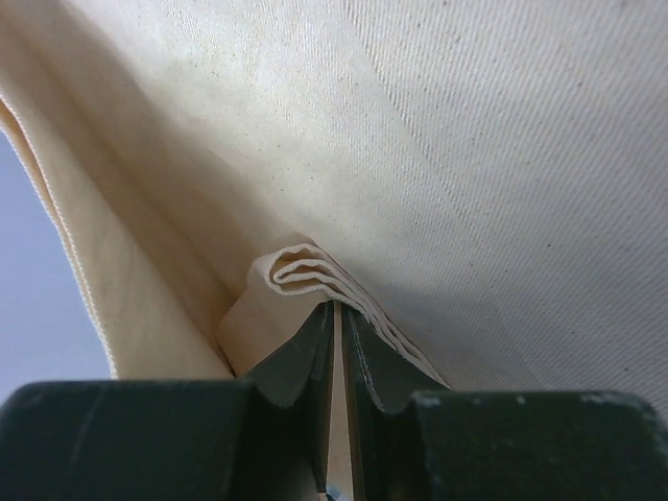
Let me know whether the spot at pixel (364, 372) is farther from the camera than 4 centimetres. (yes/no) yes
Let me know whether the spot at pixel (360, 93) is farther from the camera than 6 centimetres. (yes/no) yes
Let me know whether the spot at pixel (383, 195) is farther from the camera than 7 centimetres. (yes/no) yes
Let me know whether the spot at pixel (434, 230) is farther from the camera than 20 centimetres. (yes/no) no
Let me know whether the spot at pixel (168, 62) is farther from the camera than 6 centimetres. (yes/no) yes
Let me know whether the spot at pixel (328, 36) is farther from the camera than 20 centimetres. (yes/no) no
